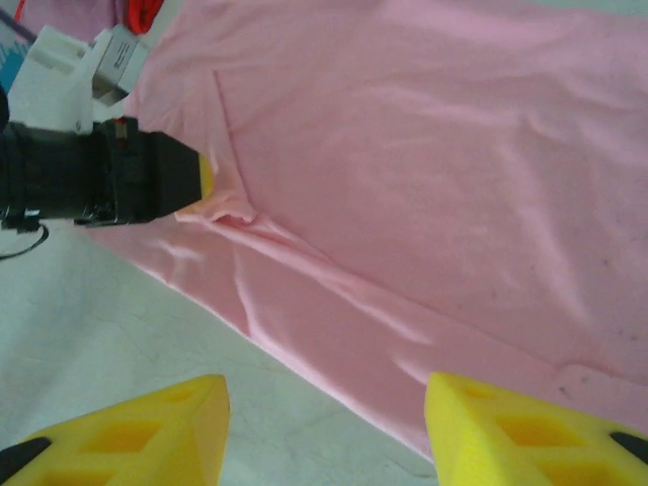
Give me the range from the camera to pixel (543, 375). roughly 22.7 cm
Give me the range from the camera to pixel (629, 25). roughly 25.7 cm
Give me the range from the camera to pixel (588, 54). roughly 26.2 cm
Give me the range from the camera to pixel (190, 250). roughly 35.1 cm
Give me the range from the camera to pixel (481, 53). roughly 29.2 cm
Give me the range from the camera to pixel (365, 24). roughly 34.1 cm
